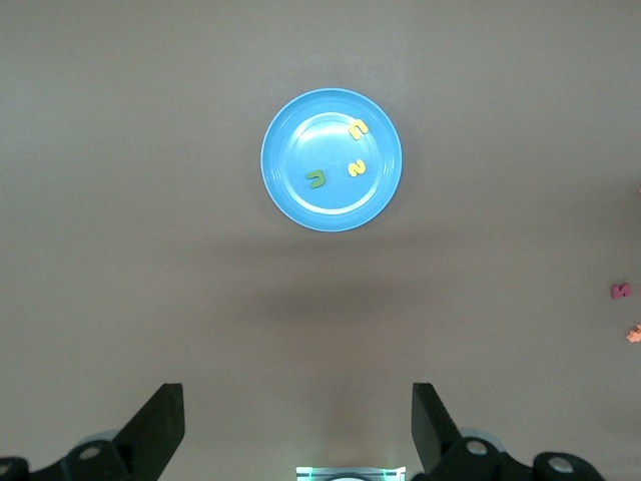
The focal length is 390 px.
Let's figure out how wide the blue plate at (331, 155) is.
Approx. 19.5 cm
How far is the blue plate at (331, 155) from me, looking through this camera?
Approx. 55.9 cm
